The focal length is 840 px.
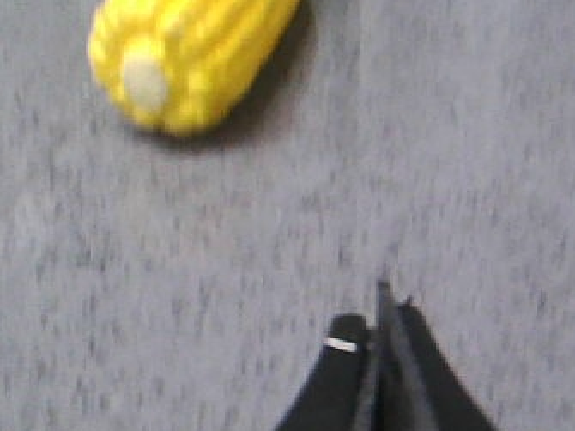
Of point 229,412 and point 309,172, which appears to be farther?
point 309,172

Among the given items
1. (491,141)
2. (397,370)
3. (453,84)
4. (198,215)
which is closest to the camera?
(397,370)

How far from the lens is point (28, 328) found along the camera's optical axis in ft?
0.692

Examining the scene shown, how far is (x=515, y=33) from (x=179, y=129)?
0.509ft

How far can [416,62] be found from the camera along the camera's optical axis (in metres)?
0.321

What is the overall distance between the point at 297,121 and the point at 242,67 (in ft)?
0.098

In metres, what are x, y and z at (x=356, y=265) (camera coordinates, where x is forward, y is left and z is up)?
(0.226, -0.018, -0.013)

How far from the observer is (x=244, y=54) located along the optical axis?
270 millimetres

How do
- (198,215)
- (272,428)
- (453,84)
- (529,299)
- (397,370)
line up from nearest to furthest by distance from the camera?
1. (397,370)
2. (272,428)
3. (529,299)
4. (198,215)
5. (453,84)

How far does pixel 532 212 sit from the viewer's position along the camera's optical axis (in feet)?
0.794

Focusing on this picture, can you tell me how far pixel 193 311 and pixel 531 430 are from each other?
85 millimetres

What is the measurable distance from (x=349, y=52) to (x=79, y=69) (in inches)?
4.00

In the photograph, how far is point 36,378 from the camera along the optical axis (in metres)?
0.198

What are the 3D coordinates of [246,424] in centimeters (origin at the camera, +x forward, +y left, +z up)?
(18.6, 0.8, -4.4)

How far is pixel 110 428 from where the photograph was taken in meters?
0.187

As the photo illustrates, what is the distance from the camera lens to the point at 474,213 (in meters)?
0.242

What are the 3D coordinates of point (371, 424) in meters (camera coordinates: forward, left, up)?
(0.087, -0.009, -0.021)

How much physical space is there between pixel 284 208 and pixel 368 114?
0.061m

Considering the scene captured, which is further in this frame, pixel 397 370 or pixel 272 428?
pixel 272 428

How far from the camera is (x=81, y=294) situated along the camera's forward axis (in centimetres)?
22.0

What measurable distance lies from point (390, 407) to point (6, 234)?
0.571ft

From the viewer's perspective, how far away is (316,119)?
0.288 meters

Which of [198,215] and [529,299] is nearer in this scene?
[529,299]
